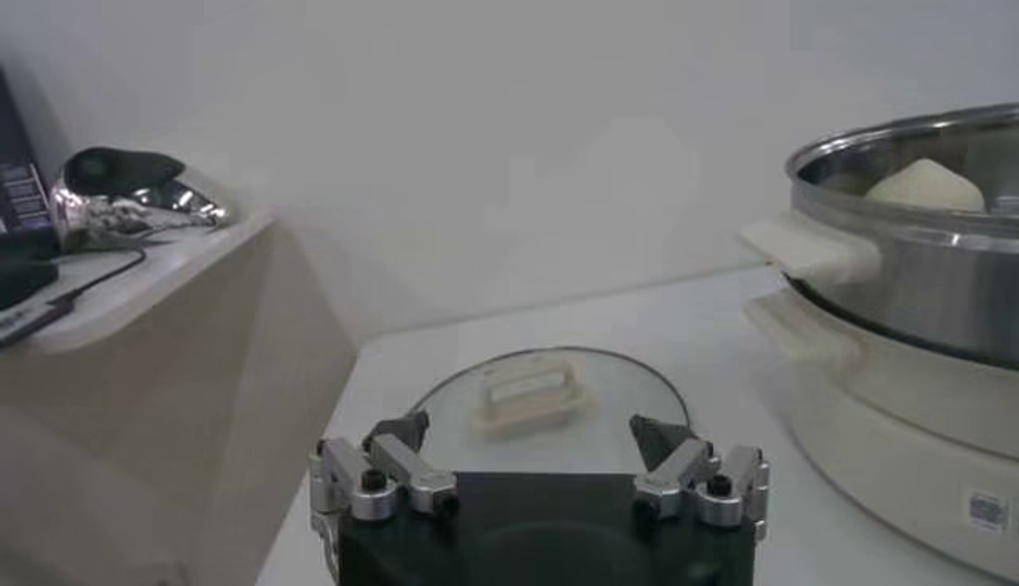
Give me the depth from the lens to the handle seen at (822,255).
About 28.5 centimeters from the camera.

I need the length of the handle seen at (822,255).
Around 8.2 centimeters long.

